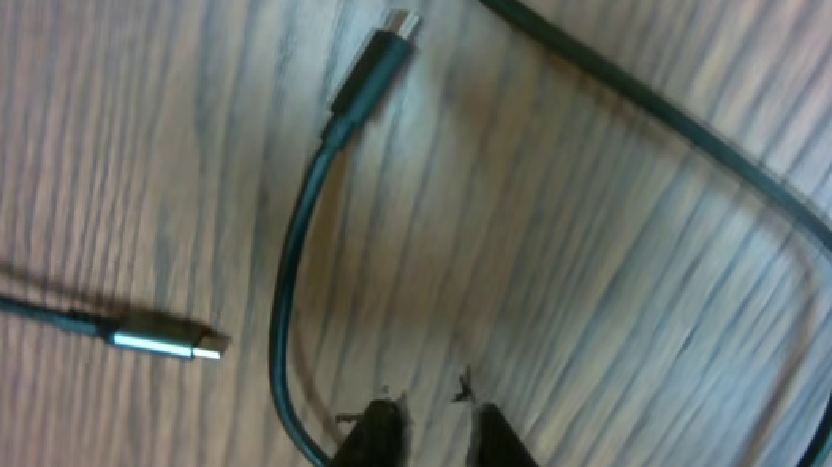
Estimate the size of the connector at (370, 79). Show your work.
True size ≈ 3.1 cm
Opposite edges: (345, 123), (412, 11)
Size in pixels = √((412 − 345)² + (123 − 11)²) = 131 px
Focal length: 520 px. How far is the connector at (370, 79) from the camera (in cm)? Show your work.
Distance from the camera = focal length × true size ÷ size in pixels = 520 × 3.1 ÷ 131 = 12.3 cm
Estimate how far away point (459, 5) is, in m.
0.12
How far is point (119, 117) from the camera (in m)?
0.14
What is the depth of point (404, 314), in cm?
14.7
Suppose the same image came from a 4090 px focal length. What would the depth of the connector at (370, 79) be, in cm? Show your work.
Distance from the camera = focal length × true size ÷ size in pixels = 4090 × 3.1 ÷ 131 = 96.8 cm
